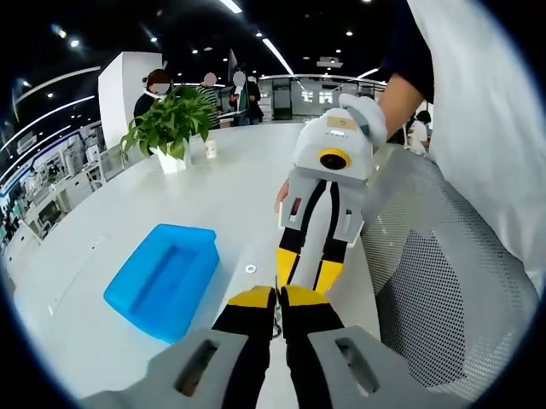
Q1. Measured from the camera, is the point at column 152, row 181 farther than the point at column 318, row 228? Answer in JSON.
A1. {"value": true}

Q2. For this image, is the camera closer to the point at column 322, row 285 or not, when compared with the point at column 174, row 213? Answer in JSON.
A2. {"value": true}

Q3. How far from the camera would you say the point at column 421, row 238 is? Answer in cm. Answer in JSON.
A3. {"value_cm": 18.5}

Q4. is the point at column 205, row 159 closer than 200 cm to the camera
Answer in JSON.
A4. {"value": true}

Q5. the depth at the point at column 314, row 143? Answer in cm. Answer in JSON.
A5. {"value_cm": 13.3}

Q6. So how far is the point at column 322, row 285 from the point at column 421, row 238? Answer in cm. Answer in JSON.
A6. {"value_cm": 16.1}

